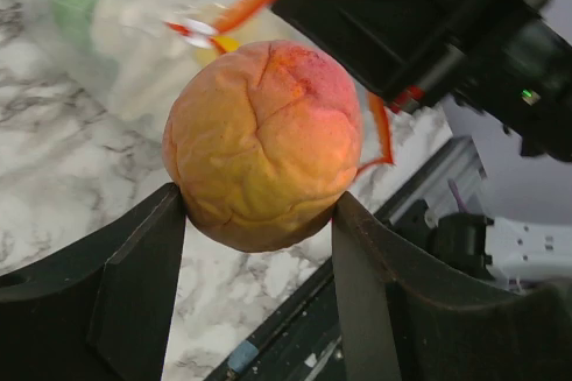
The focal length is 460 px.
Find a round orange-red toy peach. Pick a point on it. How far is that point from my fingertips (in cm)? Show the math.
Where the fingertips would meet: pixel (255, 201), depth ≈ 14.9 cm
Round orange-red toy peach: pixel (262, 139), depth ≈ 12.4 cm
Ahead = object depth - fingertip depth = 12.4 - 14.9 = -2.5 cm
Right of the fingertips ≈ 0.3 cm
Down from the fingertips ≈ -2.0 cm
Straight-line distance = sqrt(ahead^2 + right^2 + down^2) = sqrt((-2.5)^2 + 0.3^2 + (-2.0)^2) = 3.2 cm
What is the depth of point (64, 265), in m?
0.08
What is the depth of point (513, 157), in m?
0.82
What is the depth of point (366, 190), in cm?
65.1
